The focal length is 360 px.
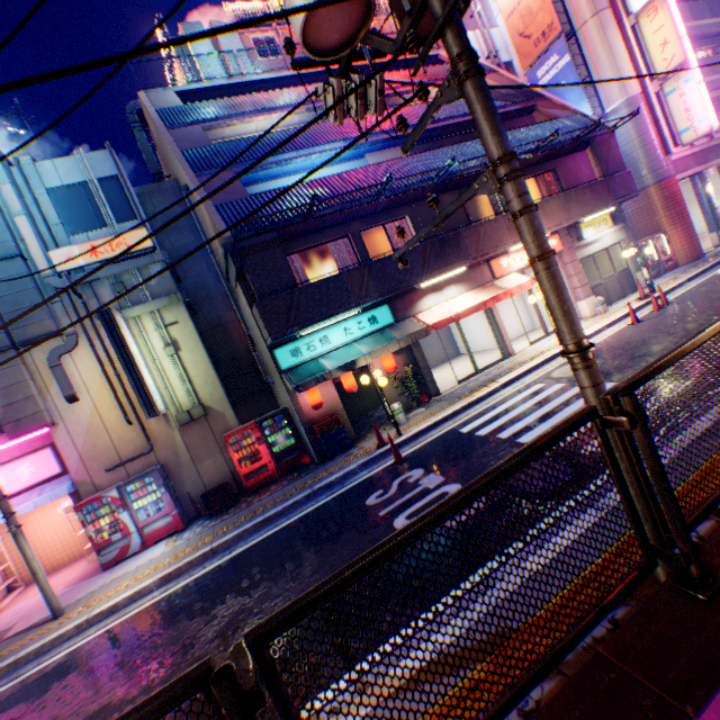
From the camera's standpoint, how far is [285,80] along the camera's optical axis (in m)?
18.0

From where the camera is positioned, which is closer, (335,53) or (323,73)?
(335,53)

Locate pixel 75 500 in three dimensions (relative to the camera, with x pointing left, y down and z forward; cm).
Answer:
(914, 450, 1158)

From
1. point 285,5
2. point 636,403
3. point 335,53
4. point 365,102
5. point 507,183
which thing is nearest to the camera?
point 636,403

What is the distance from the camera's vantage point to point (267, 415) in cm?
1238

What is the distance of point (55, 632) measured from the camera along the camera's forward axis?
7867mm

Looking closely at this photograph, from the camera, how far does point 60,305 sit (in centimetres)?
1121

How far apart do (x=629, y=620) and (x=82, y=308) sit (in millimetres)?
14427

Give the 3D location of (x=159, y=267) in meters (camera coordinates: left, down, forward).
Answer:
(6.89, -3.18, 12.34)

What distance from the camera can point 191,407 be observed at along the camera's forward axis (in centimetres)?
1232

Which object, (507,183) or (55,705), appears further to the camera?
(55,705)

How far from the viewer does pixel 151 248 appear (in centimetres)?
1205

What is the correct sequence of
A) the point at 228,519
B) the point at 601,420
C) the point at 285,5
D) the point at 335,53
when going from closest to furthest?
the point at 601,420, the point at 285,5, the point at 335,53, the point at 228,519

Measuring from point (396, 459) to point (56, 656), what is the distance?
26.9 feet

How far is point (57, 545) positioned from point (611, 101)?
31.8m

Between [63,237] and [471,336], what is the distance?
58.2 ft

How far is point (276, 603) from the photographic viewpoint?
596cm

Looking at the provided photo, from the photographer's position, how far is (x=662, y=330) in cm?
1112

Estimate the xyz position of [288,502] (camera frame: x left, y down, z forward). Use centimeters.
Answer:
(191, 380, 962)

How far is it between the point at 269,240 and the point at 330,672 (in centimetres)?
1012

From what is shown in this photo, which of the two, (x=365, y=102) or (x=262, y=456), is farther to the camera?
(x=262, y=456)

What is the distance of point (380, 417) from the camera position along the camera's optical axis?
14508mm

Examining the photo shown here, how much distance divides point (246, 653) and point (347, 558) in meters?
1.97
